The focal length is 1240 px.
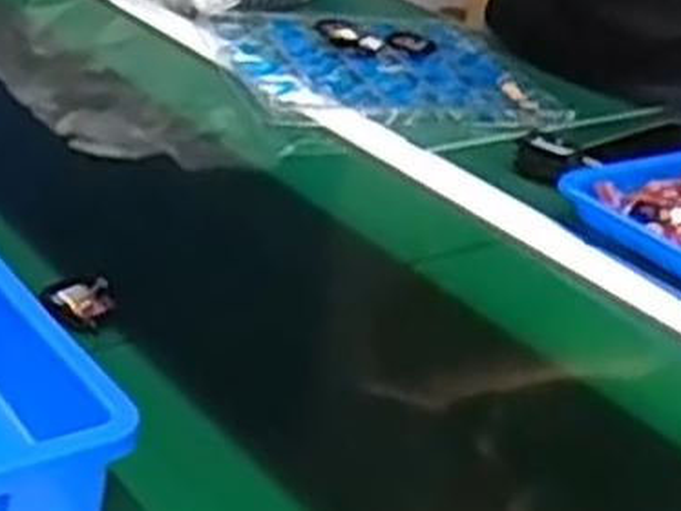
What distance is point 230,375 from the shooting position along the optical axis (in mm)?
1569

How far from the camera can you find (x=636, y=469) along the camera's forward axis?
51.60 inches

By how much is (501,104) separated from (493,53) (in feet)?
0.386

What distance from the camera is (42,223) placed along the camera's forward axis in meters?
1.440

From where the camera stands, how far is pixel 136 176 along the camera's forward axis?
4.680 feet

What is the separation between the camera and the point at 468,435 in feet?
4.595

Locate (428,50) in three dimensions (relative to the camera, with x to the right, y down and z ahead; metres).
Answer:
(0.079, -0.187, 1.127)

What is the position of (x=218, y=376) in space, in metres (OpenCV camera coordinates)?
(-0.155, 0.152, 1.569)

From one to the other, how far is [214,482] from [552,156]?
413 mm

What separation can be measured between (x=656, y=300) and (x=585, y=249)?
0.186 ft

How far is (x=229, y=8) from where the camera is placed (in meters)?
1.155

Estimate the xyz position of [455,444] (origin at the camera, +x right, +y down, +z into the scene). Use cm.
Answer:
(12.6, 20.8, 140.5)

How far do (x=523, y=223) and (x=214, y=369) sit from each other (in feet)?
2.594

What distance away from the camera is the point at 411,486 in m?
1.421

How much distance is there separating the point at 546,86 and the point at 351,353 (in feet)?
1.839

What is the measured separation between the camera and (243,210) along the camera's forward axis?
1.493m

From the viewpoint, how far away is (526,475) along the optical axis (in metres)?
1.371
